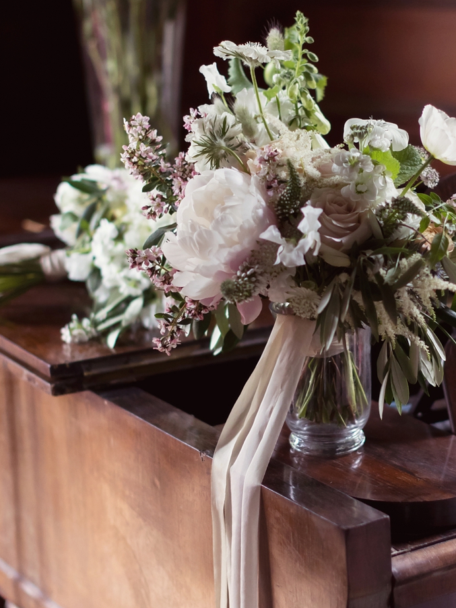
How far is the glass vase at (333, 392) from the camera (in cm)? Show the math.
Edges: (345, 335), (345, 453)
Physical size ~ 13.8 cm
Size in the image = 453 - 335 = 118 px
Focal length ~ 1340 px
Depth = focal length * physical size / size in the image = 1340 * 13.8 / 118 = 156.7 cm
